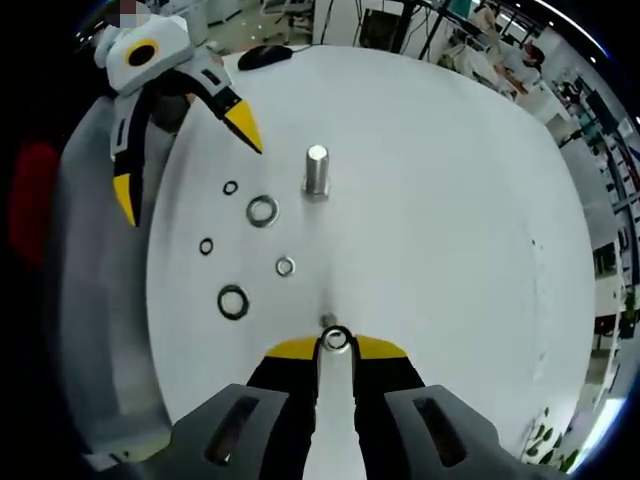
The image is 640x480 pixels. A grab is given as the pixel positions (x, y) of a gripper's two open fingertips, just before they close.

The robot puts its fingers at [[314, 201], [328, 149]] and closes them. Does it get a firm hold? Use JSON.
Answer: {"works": true}

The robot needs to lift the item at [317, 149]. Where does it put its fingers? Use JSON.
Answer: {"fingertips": [[288, 171], [344, 175]]}

